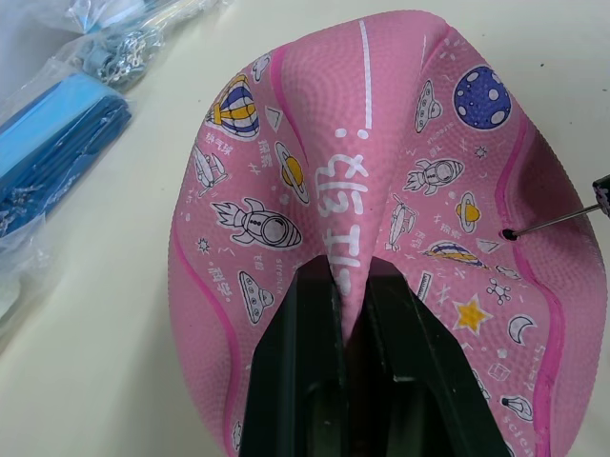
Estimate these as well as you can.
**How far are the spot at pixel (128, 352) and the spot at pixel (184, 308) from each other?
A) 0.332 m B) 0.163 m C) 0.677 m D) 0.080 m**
B) 0.163 m

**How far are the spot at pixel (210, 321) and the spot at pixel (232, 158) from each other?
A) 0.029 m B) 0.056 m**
B) 0.056 m

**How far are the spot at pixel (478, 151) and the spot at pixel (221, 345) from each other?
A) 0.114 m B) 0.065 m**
A) 0.114 m

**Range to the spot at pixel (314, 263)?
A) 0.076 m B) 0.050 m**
A) 0.076 m

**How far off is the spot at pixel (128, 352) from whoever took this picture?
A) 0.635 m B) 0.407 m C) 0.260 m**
C) 0.260 m

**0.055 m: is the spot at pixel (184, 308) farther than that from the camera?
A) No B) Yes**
B) Yes

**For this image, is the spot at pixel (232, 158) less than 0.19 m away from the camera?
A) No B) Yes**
B) Yes

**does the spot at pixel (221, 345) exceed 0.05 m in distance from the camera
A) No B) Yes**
B) Yes

